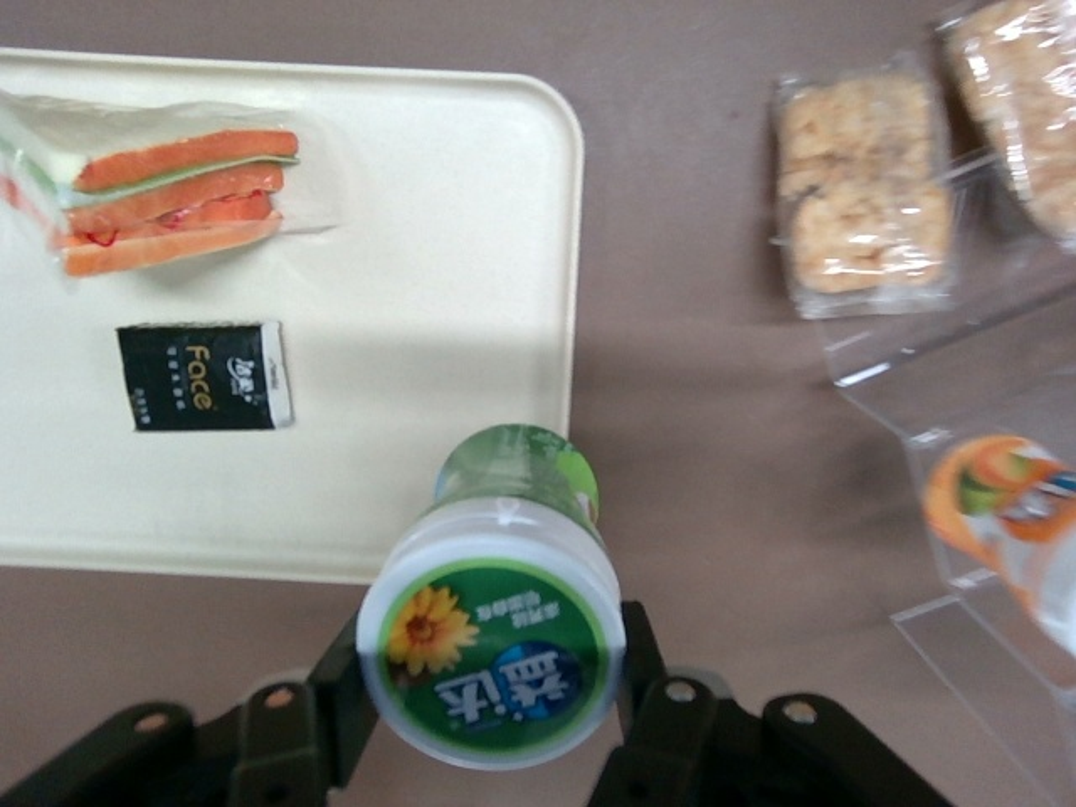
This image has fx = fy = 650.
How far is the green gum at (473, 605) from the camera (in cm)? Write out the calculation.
Physical size ≈ 5.3 cm
Opposite edges: (357, 632), (614, 573)
Size in the image = sqrt((614 - 357)^2 + (632 - 573)^2) = 264 px
Distance from the camera = focal length * physical size / size in the image = 650 * 5.3 / 264 = 13.0 cm
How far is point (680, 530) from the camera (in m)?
0.365
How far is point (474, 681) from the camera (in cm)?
13.0
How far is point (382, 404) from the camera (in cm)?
34.6
